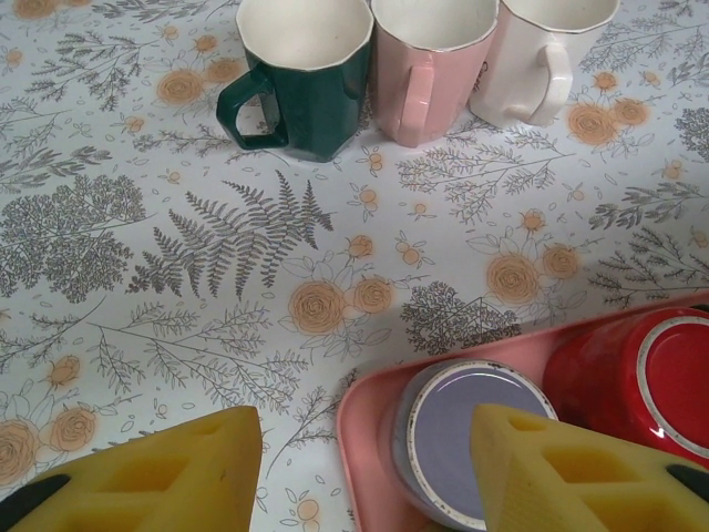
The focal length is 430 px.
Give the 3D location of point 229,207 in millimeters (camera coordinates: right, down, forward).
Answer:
(-101, -46, 338)

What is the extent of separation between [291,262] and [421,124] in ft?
0.442

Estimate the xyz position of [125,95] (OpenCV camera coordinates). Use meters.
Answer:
(-0.204, -0.150, 0.376)

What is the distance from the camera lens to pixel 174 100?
1.231 ft

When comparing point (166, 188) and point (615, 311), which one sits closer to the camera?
point (615, 311)

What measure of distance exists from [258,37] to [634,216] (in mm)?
316

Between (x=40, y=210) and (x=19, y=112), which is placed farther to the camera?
(x=19, y=112)

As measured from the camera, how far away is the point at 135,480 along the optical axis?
0.232ft

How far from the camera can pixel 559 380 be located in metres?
0.273

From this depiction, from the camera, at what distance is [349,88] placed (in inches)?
10.83

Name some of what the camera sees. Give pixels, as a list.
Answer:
- upside-down purple mug [465,432]

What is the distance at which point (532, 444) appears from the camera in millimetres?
71

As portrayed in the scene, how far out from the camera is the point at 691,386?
21.3 centimetres

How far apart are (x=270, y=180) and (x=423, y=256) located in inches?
5.39

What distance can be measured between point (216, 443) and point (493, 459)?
0.050 metres

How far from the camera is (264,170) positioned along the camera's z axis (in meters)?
0.352

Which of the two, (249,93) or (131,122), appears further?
(131,122)

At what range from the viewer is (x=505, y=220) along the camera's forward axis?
1.122 ft
